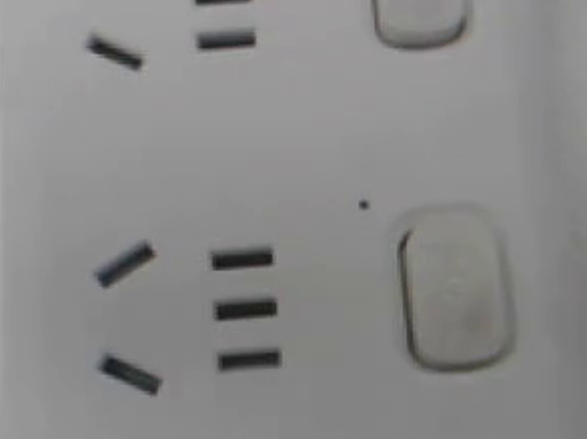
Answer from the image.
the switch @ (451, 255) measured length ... 1.8 cm
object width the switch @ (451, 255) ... 1.2 cm
